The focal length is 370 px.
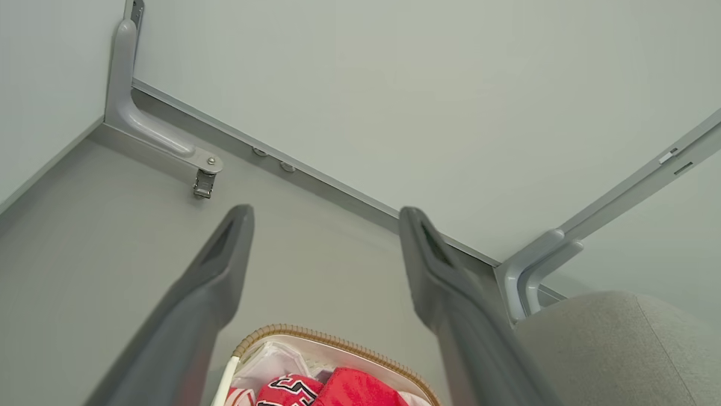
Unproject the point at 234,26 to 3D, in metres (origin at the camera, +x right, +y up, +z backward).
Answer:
(-0.207, 0.294, -0.577)

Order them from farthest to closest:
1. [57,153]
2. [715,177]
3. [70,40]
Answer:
1. [715,177]
2. [57,153]
3. [70,40]

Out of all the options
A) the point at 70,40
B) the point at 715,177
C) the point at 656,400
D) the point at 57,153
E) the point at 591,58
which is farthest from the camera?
the point at 715,177

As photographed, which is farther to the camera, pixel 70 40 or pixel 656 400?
pixel 656 400

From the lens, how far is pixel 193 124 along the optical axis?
73.8 centimetres

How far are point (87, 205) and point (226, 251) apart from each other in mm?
592

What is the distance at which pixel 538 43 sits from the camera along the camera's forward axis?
1.964ft

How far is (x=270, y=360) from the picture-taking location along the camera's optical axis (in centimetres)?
42.9

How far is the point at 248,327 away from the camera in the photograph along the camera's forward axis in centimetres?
55.4

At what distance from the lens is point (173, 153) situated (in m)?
0.591

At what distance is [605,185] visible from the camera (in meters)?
0.783

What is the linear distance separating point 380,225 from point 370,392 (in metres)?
0.478

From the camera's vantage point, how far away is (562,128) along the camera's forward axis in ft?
2.295

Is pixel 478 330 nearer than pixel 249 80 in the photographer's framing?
Yes

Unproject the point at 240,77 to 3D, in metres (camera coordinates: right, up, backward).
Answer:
(-0.216, 0.229, -0.635)

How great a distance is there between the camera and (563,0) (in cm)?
55.5

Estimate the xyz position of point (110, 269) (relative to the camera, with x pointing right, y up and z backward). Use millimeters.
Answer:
(-362, -97, -486)

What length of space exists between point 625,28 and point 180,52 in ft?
2.363

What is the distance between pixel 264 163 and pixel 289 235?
196mm

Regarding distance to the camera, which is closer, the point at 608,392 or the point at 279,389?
the point at 279,389

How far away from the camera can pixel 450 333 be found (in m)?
0.075

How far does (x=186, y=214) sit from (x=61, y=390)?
0.313m
